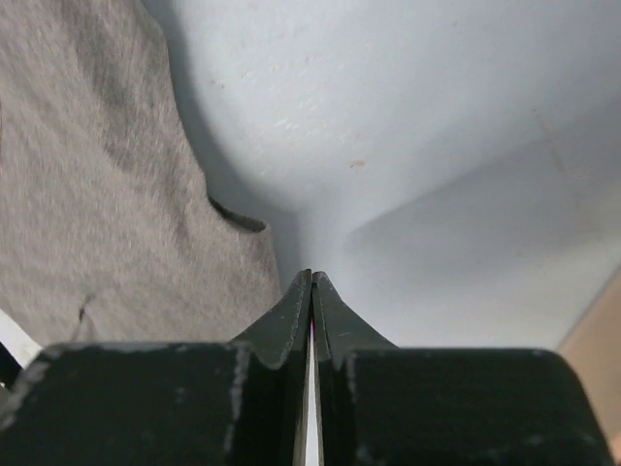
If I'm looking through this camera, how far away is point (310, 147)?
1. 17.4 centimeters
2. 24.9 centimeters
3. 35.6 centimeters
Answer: 1.
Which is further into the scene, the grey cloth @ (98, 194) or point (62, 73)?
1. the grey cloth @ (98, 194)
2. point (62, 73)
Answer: 1.
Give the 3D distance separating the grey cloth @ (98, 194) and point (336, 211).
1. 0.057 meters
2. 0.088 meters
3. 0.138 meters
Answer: 3.
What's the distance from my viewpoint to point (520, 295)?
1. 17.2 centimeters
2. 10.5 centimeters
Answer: 1.
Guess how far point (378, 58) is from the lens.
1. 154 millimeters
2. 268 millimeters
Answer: 1.
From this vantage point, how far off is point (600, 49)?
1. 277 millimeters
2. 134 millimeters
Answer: 2.
